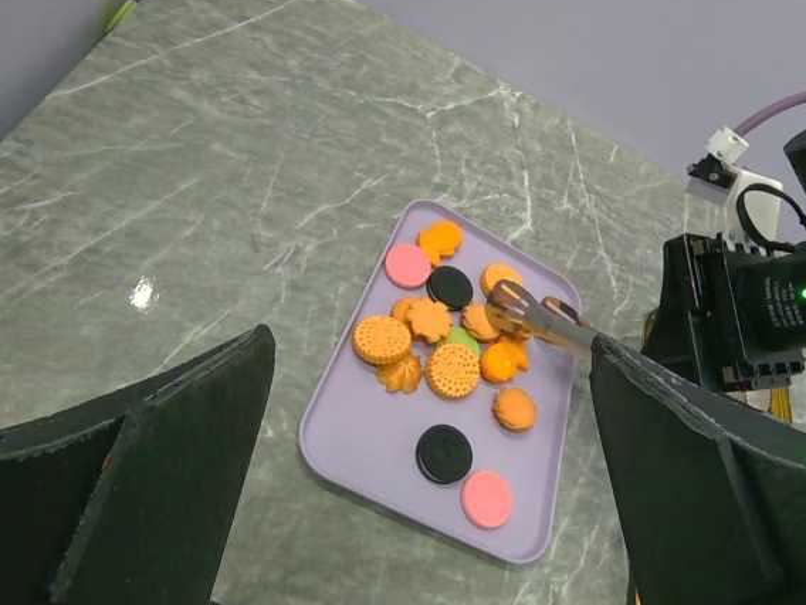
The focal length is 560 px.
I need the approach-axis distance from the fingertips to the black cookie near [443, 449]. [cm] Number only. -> 9.5
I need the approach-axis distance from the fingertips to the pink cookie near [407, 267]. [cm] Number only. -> 26.1
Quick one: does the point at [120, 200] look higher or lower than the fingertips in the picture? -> higher
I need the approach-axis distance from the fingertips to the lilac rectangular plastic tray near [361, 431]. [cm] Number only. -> 10.1
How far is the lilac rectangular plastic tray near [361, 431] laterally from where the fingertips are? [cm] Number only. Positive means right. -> -6.6
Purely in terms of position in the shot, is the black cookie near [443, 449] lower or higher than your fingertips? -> lower
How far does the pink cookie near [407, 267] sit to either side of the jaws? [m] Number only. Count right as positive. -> -0.039
